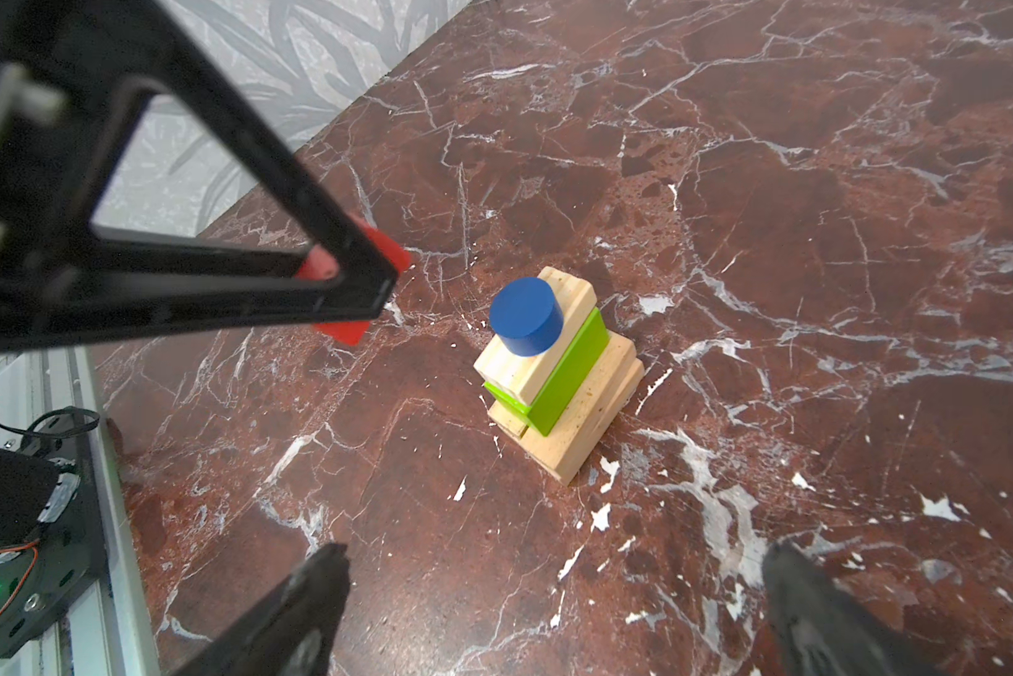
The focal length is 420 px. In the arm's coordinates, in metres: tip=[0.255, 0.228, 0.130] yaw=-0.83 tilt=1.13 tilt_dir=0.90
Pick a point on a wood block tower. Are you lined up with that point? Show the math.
Wood block tower: at (552, 388)
Spot straight below the gripper: (630, 608)
Error right in the picture ≈ -0.018 m
Error up in the picture ≈ 0.079 m
Picture right, in the arm's axes = (cos(yaw), sin(yaw)) = (cos(-0.83), sin(-0.83)) = (0.675, -0.738)
Picture up, in the arm's axes = (-sin(yaw), cos(yaw)) = (0.738, 0.675)
Move = error right * picture right + error up * picture up = -0.018 * (0.675, -0.738) + 0.079 * (0.738, 0.675) = (0.046, 0.067) m
New position = tip + move = (0.255, 0.228) + (0.046, 0.067) = (0.301, 0.295) m
Distance to move = sqrt(0.046^2 + 0.067^2) = 0.081 m
Lined up (within 0.02 m)? 0.081 >= 0.02, so no
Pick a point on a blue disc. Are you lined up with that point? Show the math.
Blue disc: at (526, 317)
Spot straight below the gripper: (630, 608)
Error right in the picture ≈ -0.018 m
Error up in the picture ≈ 0.093 m
Picture right, in the arm's axes = (cos(yaw), sin(yaw)) = (cos(-0.83), sin(-0.83)) = (0.675, -0.738)
Picture up, in the arm's axes = (-sin(yaw), cos(yaw)) = (0.738, 0.675)
Move = error right * picture right + error up * picture up = -0.018 * (0.675, -0.738) + 0.093 * (0.738, 0.675) = (0.056, 0.076) m
New position = tip + move = (0.255, 0.228) + (0.056, 0.076) = (0.311, 0.304) m
Distance to move = sqrt(0.056^2 + 0.076^2) = 0.094 m
Lined up (within 0.02 m)? 0.094 >= 0.02, so no
